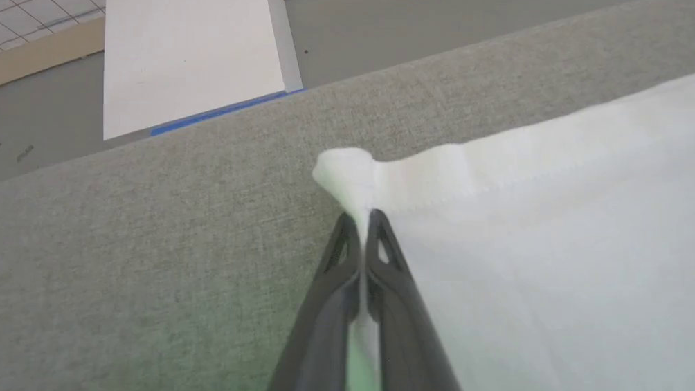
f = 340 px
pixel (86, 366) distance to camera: 10 cm
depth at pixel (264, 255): 11 cm
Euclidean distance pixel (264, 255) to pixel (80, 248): 7 cm
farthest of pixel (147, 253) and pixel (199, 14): pixel (199, 14)
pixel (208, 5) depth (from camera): 42 cm
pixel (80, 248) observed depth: 12 cm
